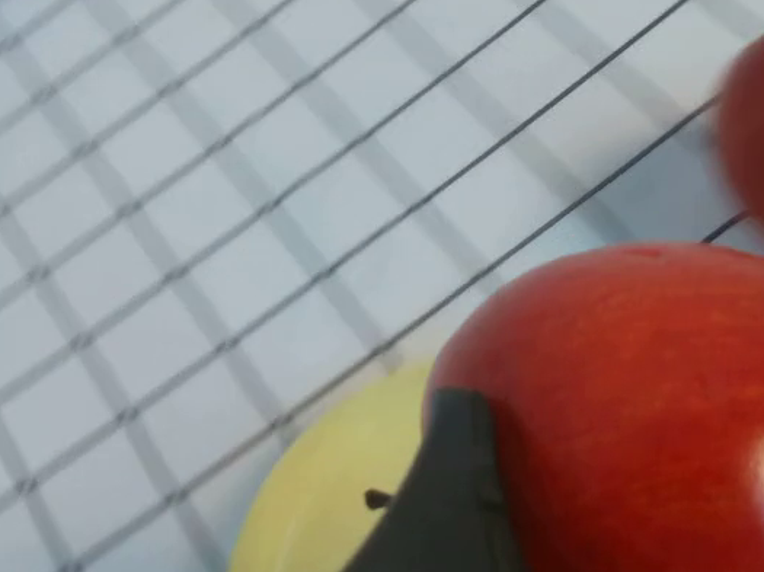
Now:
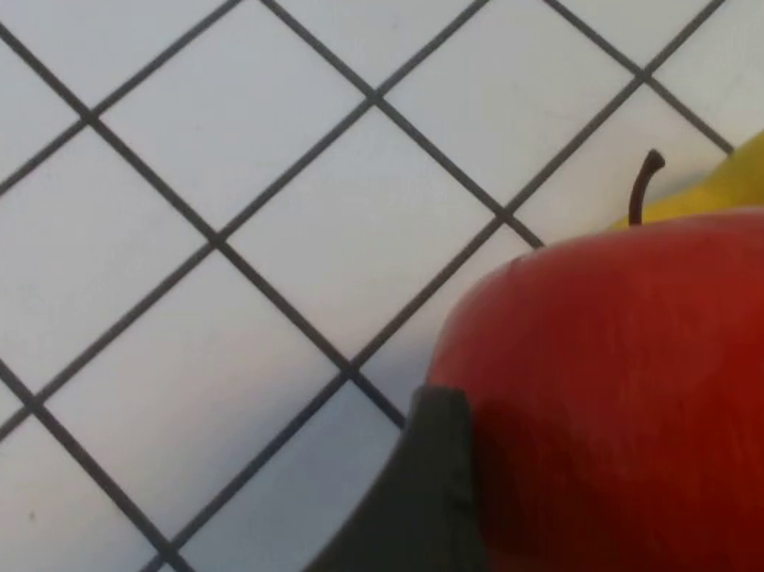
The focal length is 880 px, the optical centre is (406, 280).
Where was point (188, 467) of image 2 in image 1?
[643, 142]
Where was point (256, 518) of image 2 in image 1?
[679, 170]
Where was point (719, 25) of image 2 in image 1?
out of view
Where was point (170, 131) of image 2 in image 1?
out of view
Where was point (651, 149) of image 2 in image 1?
out of view
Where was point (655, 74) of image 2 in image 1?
out of view
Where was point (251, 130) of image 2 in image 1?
out of view
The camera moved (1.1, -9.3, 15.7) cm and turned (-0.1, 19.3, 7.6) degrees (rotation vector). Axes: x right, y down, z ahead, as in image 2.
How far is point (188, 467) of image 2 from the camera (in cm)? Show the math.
Match in image 1: (643, 142)
Lens distortion: small
Corrected for the turn = (643, 142) rotated by (0.1, -19.3, -7.6) degrees = (322, 135)
Shift in y = 135 − 467 = -332 px
Pixels from centre = 135 − 280 = -145 px
Depth = (focal length × move down − pixels from centre × move ahead) / shift = (880 × (-9.3) − (-145) × 15.7) / (-332) = (-8184 − (-2276.5)) / (-332) = -5907.5 / (-332) = 17.8 cm
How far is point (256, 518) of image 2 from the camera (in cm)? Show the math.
Match in image 1: (679, 170)
Lens distortion: small
Corrected for the turn = (679, 170) rotated by (0.1, -19.3, -7.6) degrees = (359, 159)
Shift in y = 159 − 518 = -359 px
Pixels from centre = 159 − 280 = -121 px
Depth = (focal length × move down − pixels from centre × move ahead) / shift = (880 × (-9.3) − (-121) × 15.7) / (-359) = (-8184 − (-1899.7)) / (-359) = -6284.3 / (-359) = 17.5 cm
